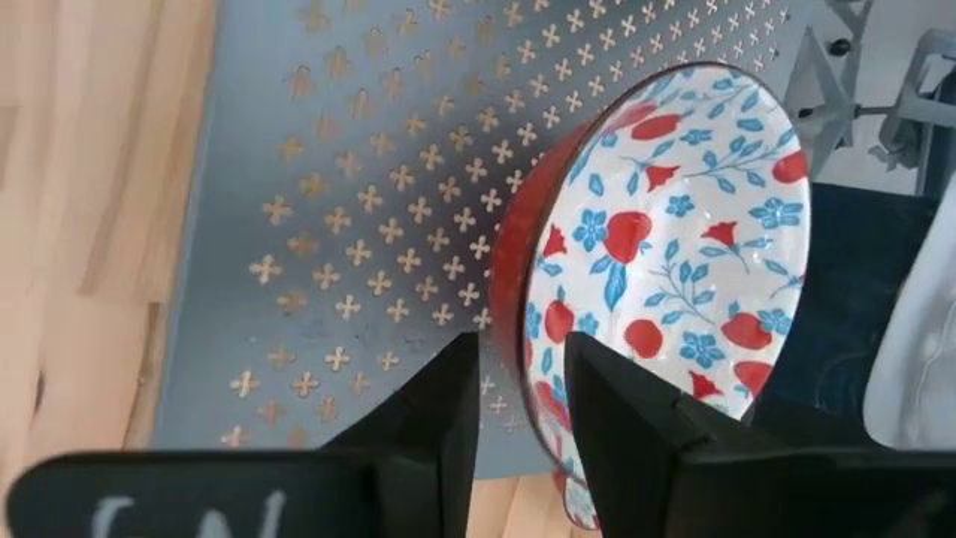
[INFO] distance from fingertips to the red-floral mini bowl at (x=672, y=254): 9.8 cm.
